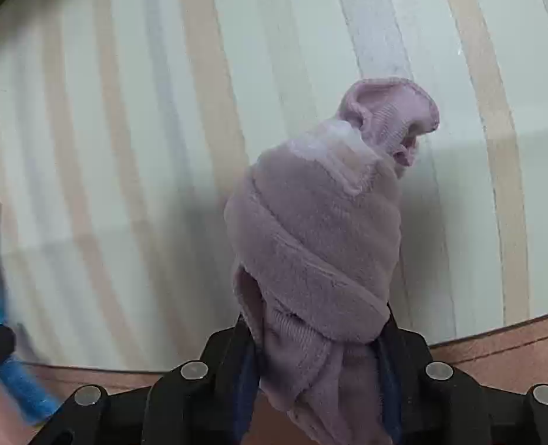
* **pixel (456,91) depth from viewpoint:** 9.8 centimeters
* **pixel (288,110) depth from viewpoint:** 11.2 centimeters
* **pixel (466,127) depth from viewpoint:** 10.0 centimeters
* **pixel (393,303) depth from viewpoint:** 12.0 centimeters
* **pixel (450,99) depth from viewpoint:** 9.9 centimeters
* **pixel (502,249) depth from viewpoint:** 10.7 centimeters
